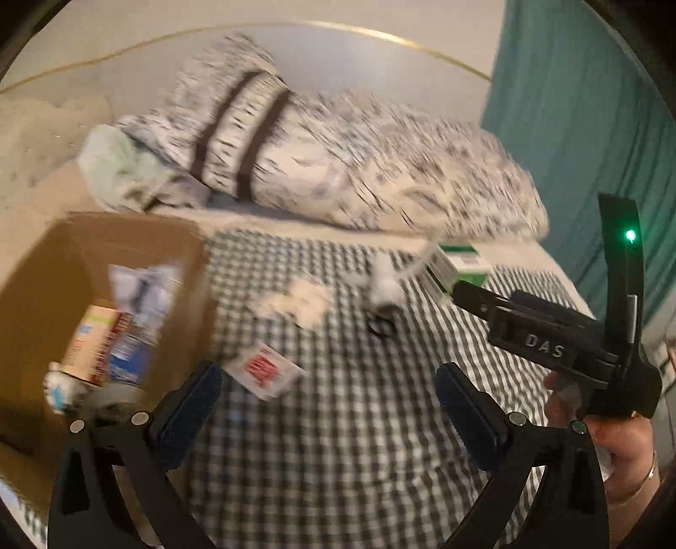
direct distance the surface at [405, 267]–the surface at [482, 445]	40.4 centimetres
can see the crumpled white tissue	YES
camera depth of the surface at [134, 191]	39.6 centimetres
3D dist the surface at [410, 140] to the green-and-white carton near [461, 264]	34.1 centimetres
